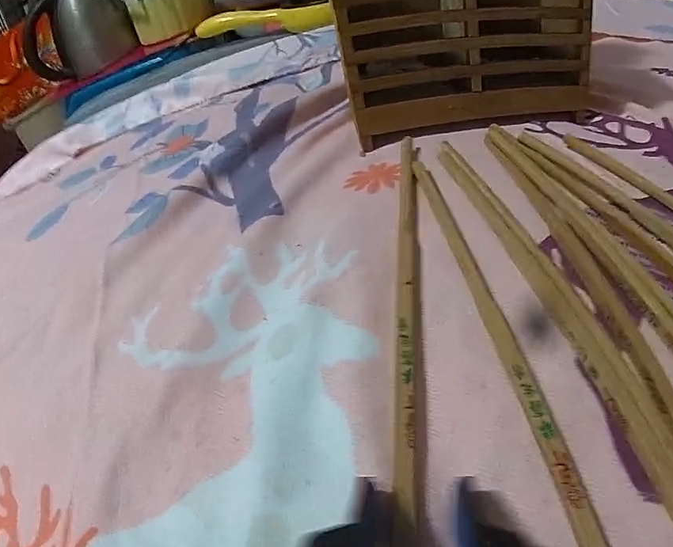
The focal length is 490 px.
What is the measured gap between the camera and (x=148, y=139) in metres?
0.37

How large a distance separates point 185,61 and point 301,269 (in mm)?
611

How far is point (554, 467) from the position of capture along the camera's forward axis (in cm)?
11.3

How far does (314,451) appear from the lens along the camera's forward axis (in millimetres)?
135

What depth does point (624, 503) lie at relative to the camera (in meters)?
0.10

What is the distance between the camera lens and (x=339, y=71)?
14.78 inches

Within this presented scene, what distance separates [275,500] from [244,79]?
386 mm

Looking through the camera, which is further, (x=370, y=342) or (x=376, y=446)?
(x=370, y=342)

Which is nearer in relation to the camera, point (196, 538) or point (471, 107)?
point (196, 538)

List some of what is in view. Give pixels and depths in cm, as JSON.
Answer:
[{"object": "pink deer-print cloth", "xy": [97, 324], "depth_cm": 20.4}, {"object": "slatted wooden holder", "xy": [461, 45], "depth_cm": 23.9}]

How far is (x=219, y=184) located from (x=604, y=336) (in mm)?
214

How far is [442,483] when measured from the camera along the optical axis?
0.12m

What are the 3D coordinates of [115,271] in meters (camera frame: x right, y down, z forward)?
(-0.113, -0.005, 0.232)

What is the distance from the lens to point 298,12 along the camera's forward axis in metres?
0.56

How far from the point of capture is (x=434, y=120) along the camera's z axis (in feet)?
0.87

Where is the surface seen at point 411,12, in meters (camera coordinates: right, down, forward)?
(0.033, -0.140, 0.229)

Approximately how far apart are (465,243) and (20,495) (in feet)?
0.66
